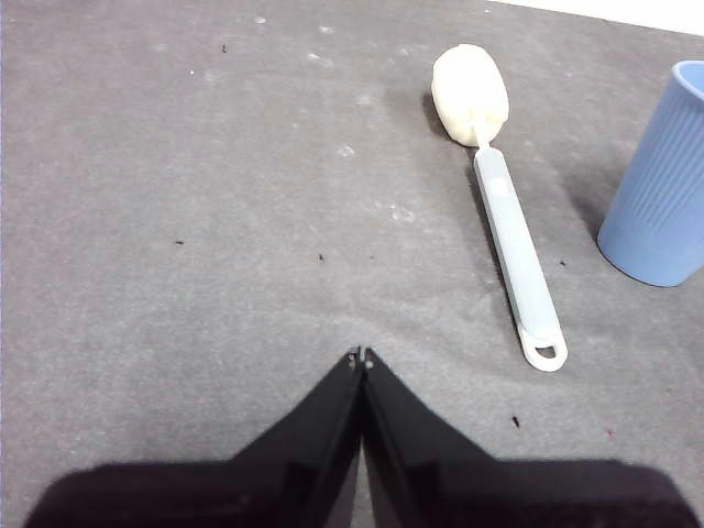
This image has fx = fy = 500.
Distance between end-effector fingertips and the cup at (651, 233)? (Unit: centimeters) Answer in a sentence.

Right now, the cup at (651, 233) is 22.1 centimeters from the gripper tips.

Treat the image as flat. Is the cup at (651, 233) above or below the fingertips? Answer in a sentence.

In the image, the cup at (651, 233) is above the fingertips.

